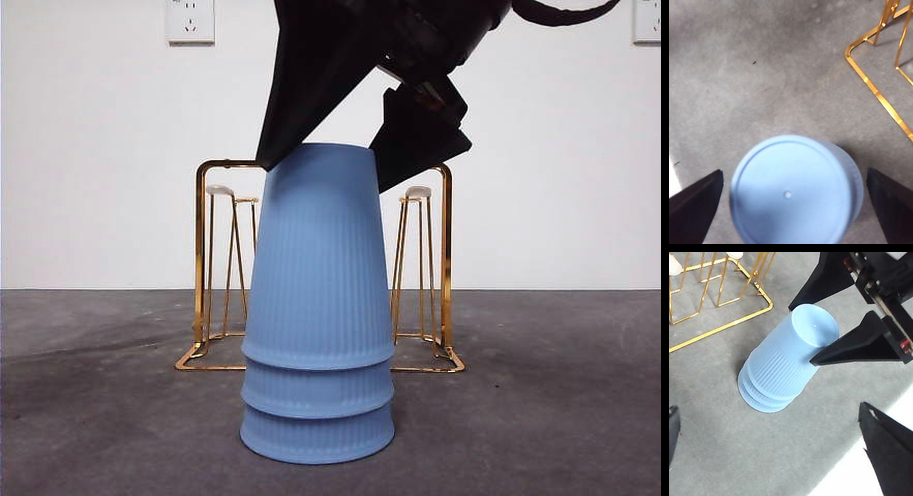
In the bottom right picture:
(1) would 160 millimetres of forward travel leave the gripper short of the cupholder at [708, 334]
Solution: yes
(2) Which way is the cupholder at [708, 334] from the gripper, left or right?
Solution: left
